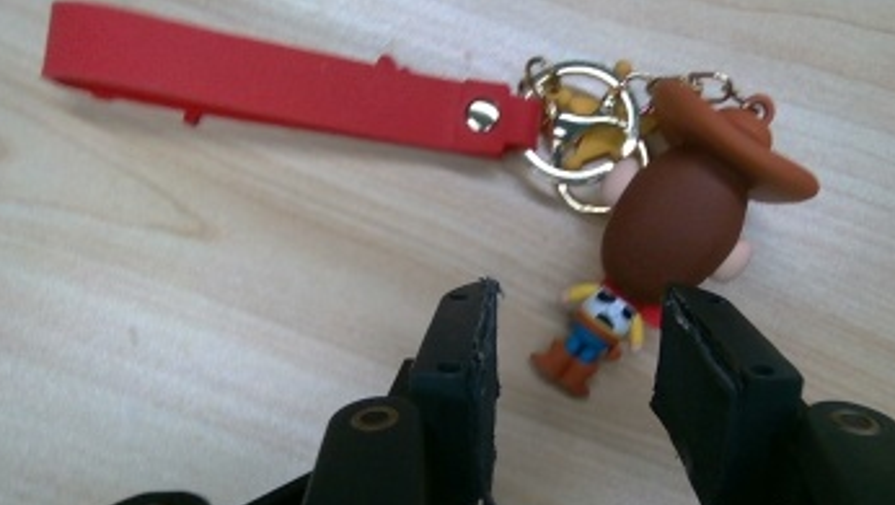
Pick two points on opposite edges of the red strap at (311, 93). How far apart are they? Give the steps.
Real span ≈ 10.5 cm
Endpoints: (48, 45), (537, 136)
Span in the image = √((537 - 48)² + (136 - 45)²) = 497 px
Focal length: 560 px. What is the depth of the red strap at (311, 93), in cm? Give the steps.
Distance = focal length × real span / span in the image = 560 × 10.5 / 497 = 11.8 cm
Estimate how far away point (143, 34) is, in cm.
11.8
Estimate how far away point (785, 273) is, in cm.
14.2
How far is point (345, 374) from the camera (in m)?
0.134
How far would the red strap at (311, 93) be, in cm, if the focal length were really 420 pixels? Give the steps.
Distance = focal length × real span / span in the image = 420 × 10.5 / 497 = 8.9 cm
